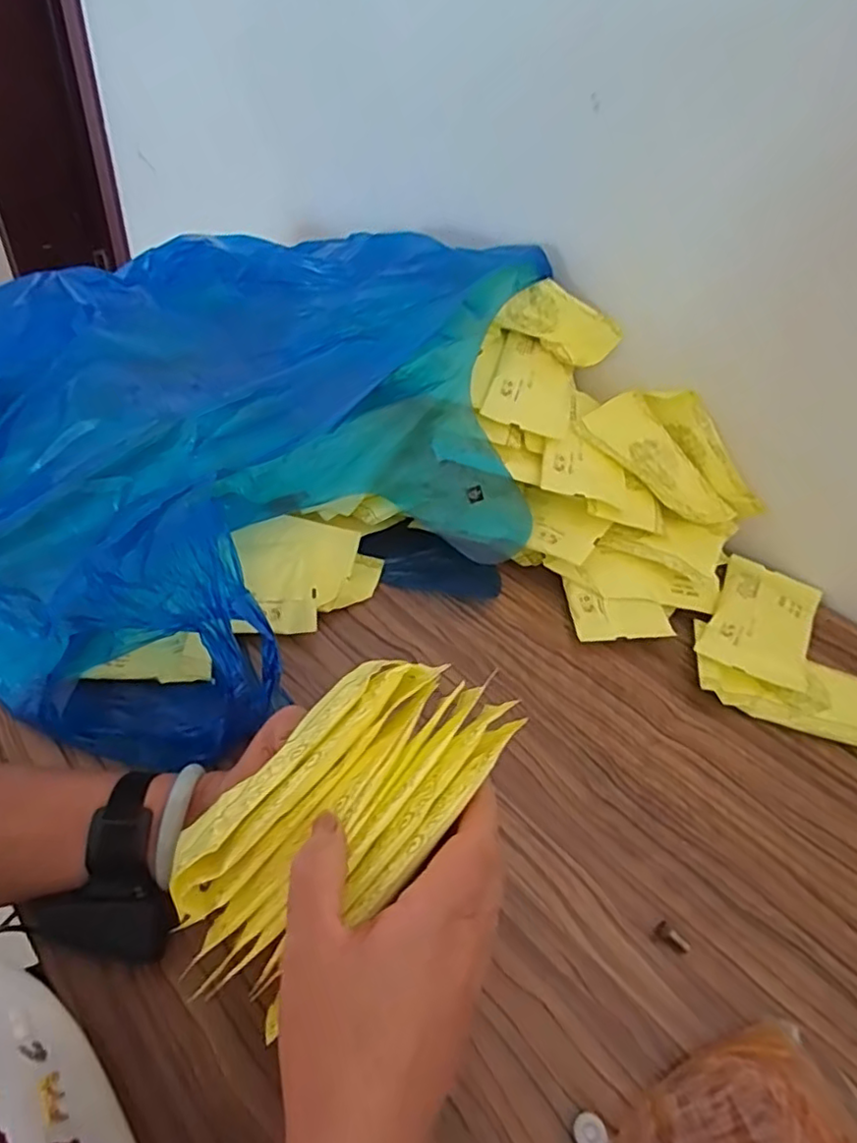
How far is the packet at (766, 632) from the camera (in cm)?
58.6
